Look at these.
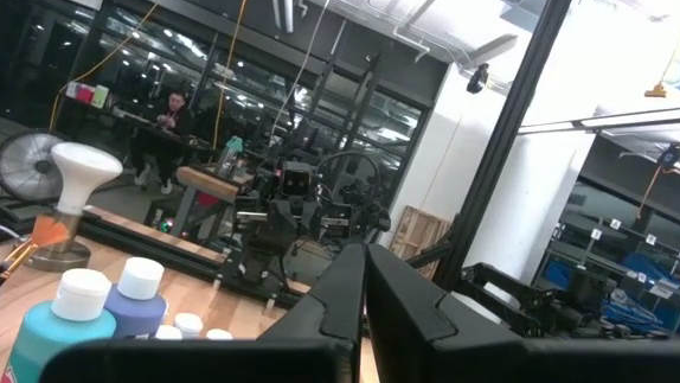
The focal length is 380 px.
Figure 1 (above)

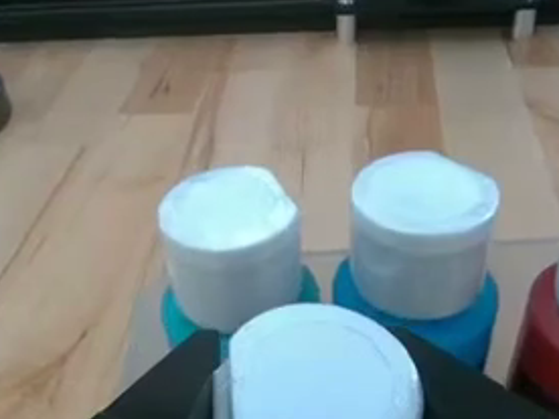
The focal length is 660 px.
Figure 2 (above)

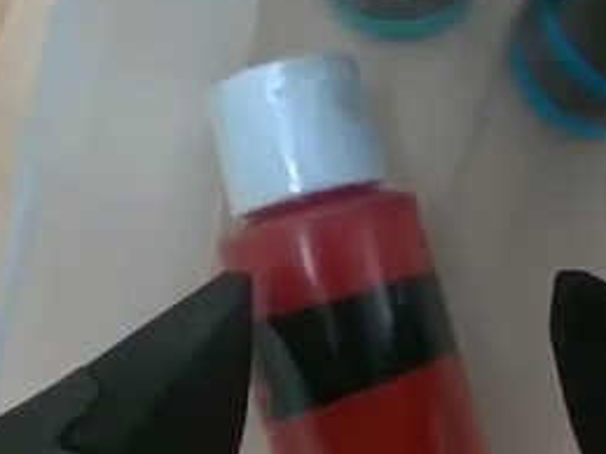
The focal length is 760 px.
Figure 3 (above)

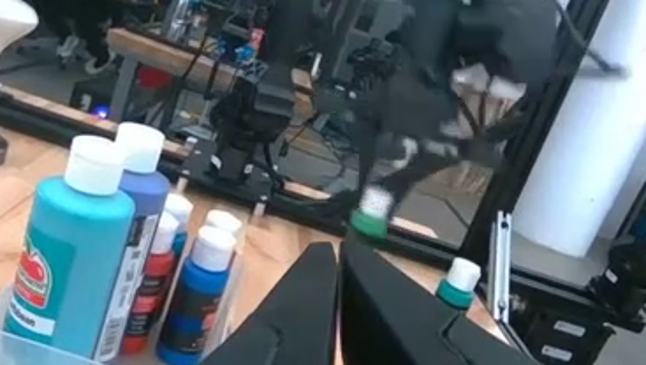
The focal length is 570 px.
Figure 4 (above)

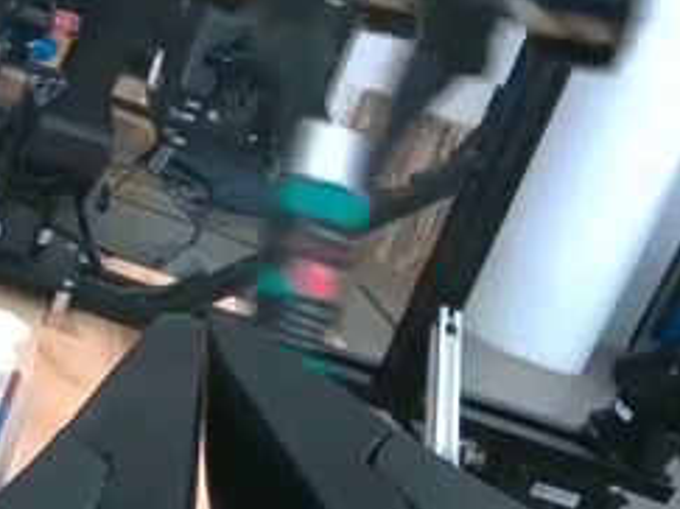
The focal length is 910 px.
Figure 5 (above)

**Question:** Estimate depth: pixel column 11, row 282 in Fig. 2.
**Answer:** About 0.26m

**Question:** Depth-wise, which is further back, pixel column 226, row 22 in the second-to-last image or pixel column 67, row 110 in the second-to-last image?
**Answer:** Pixel column 226, row 22 in the second-to-last image

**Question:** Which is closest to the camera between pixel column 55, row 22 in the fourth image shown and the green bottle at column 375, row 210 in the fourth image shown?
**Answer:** The green bottle at column 375, row 210 in the fourth image shown

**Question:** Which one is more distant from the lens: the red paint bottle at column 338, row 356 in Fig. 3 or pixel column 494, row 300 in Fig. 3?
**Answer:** Pixel column 494, row 300 in Fig. 3

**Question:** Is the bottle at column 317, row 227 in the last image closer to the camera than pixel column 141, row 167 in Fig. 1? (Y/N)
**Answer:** Y

